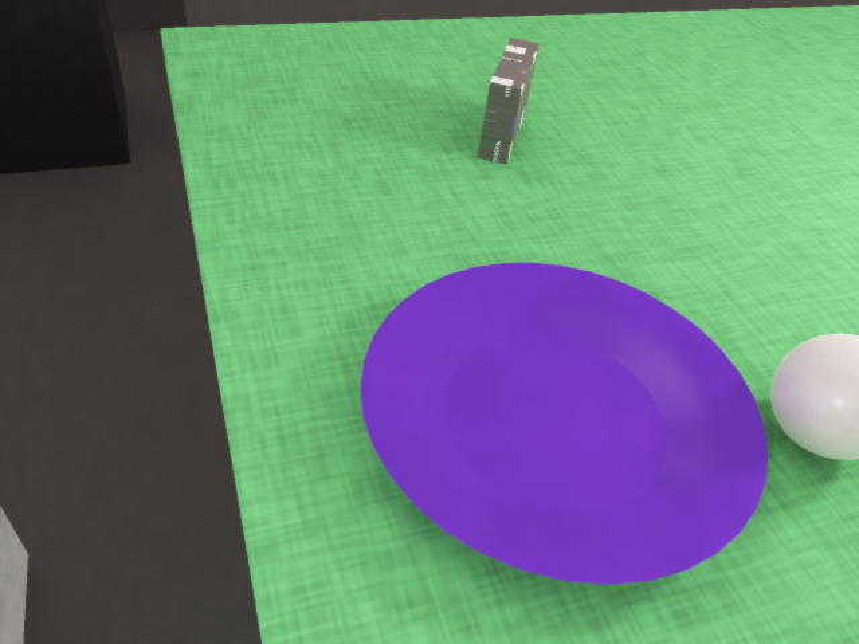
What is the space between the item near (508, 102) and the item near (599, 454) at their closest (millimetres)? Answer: 150
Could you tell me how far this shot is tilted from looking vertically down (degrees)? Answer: 46
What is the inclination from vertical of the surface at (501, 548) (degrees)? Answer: 65
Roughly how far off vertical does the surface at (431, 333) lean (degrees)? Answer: 64
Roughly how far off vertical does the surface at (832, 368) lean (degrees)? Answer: 53
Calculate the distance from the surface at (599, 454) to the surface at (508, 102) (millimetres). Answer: 290
